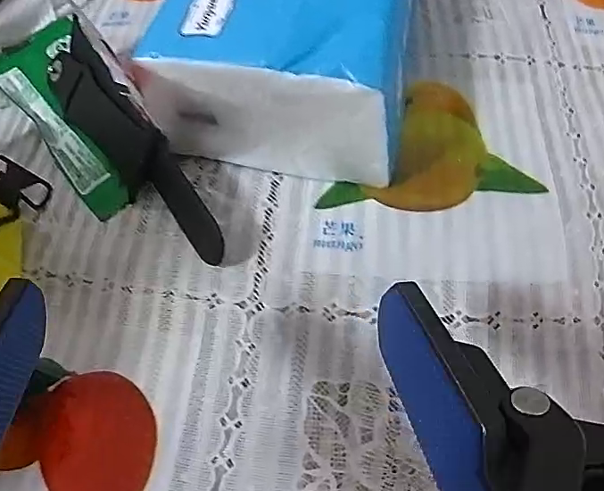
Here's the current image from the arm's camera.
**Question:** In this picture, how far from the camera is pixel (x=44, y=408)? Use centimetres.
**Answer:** 17.0 centimetres

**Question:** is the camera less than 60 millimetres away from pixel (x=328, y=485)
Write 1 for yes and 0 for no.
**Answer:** 0

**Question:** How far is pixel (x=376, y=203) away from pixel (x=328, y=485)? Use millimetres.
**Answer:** 100 millimetres

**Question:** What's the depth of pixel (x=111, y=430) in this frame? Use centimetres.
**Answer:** 16.7 centimetres

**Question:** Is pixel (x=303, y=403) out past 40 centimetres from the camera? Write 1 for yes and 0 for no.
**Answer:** 0

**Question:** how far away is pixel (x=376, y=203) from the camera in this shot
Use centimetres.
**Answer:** 20.0 centimetres

